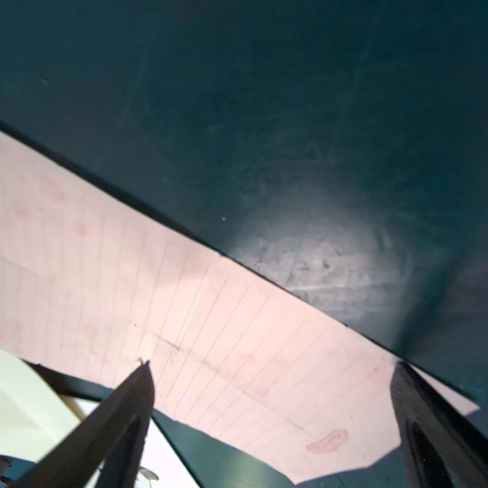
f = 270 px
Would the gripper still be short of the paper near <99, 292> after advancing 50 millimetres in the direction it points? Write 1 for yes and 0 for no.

0

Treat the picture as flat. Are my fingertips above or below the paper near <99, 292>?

below

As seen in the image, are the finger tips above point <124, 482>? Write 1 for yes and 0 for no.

1

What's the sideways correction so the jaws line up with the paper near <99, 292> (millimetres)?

79 millimetres to the left

